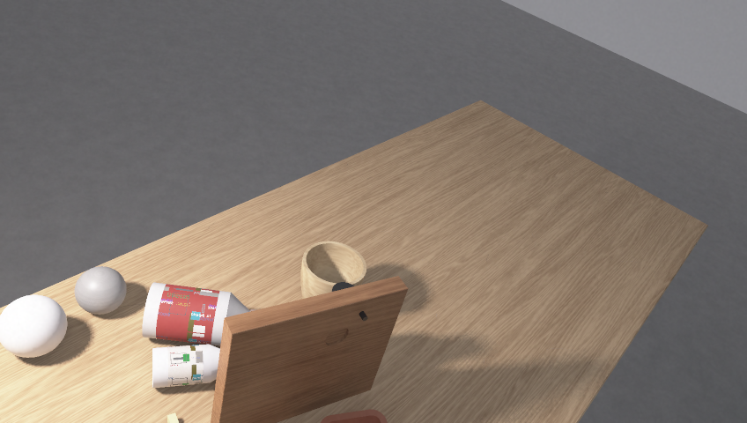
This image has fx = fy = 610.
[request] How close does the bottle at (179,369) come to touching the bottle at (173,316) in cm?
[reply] 0.8 cm.
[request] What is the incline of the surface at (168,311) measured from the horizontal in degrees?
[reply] 41 degrees.
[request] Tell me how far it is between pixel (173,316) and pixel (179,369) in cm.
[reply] 6.3 cm.
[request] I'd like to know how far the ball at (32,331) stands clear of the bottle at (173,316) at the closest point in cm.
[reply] 7.8 cm.
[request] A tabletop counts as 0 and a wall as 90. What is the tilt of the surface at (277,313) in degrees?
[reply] 0 degrees.
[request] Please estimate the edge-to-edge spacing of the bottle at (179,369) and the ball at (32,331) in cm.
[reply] 9.4 cm.
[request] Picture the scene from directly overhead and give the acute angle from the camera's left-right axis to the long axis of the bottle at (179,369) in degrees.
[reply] 17 degrees.
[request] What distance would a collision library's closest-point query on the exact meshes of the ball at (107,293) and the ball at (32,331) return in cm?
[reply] 2.4 cm.
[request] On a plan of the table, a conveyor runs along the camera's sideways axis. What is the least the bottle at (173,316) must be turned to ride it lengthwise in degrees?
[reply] 3 degrees.
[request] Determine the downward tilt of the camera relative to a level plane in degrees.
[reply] 36 degrees.
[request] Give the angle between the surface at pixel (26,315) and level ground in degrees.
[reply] 21 degrees.
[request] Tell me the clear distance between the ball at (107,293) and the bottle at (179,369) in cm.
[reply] 8.1 cm.
